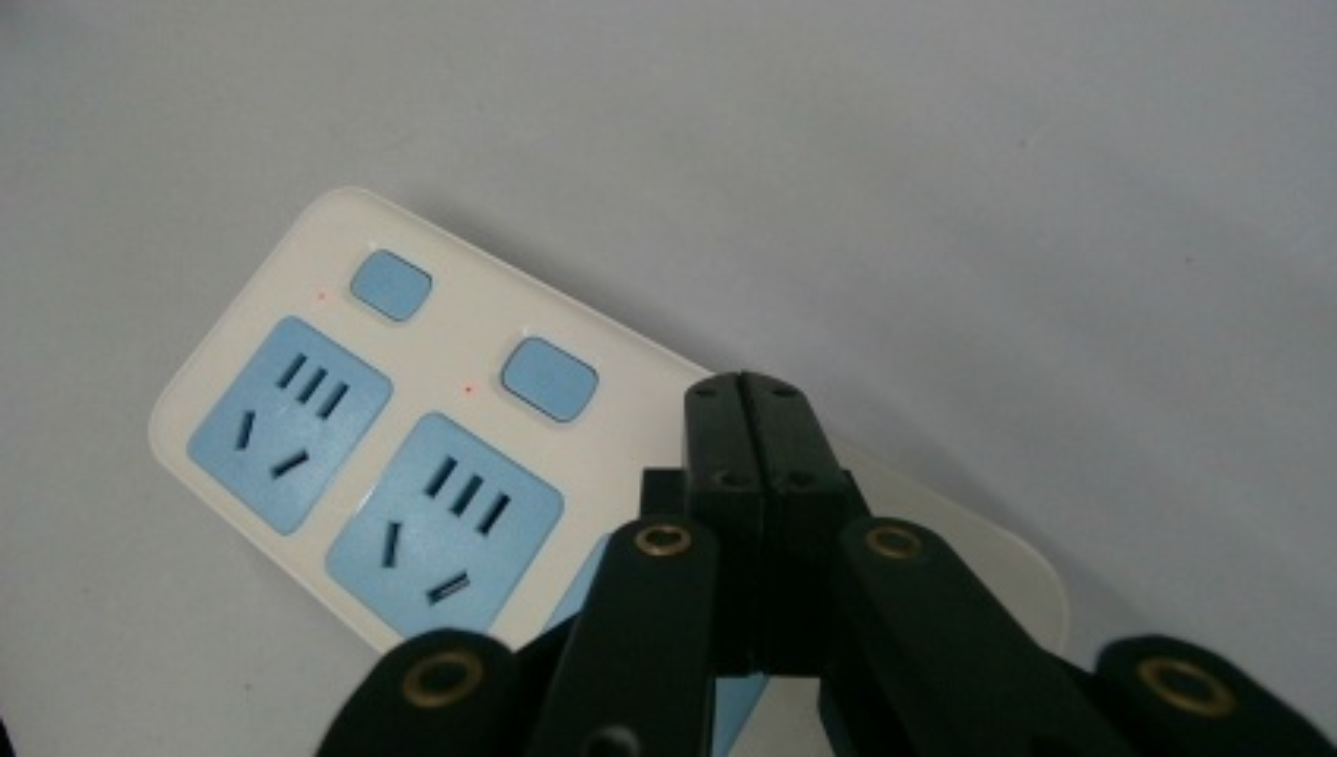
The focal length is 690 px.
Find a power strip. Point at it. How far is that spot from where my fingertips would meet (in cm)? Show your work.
Where the fingertips would meet: at (721, 418), depth ≈ 11.2 cm
Power strip: at (414, 417), depth ≈ 12.7 cm
Ahead = object depth - fingertip depth = 12.7 - 11.2 = 1.5 cm
Right of the fingertips ≈ -5.6 cm
Down from the fingertips ≈ 0.1 cm
Total distance = √(ahead² + right² + down²) = √(1.5² + (-5.6)² + 0.1²) = 5.8 cm
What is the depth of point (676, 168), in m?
0.167
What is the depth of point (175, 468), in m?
0.135
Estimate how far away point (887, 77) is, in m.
0.162
